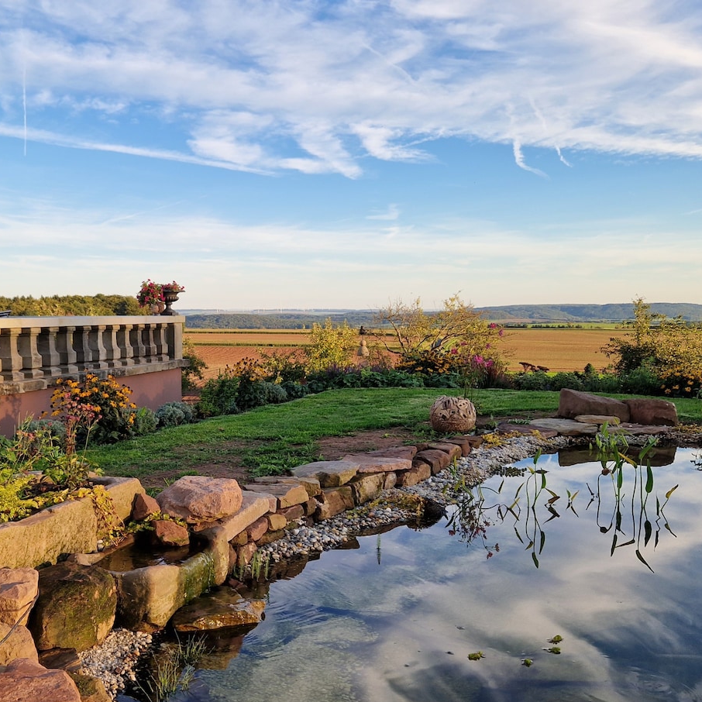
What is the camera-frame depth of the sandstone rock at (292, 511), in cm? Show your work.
Opposite edges: (276, 512), (302, 505)
Physical span across the line of sight ≈ 25.8 cm
Span in pixels = sqrt((302 - 276)^2 + (512 - 505)^2) = 27 px
Focal length ≈ 660 px
Depth = focal length * physical span / span in pixels = 660 * 25.8 / 27 = 630.7 cm
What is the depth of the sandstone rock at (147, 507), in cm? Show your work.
Opposite edges: (131, 509), (161, 509)
Physical span across the line of sight ≈ 22.6 cm
Span in pixels = 161 - 131 = 30 px
Depth = focal length * physical span / span in pixels = 660 * 22.6 / 30 = 497.2 cm
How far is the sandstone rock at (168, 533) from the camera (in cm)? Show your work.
Opposite edges: (153, 533), (189, 533)
Physical span across the line of sight ≈ 26.9 cm
Span in pixels = 189 - 153 = 36 px
Depth = focal length * physical span / span in pixels = 660 * 26.9 / 36 = 493.2 cm
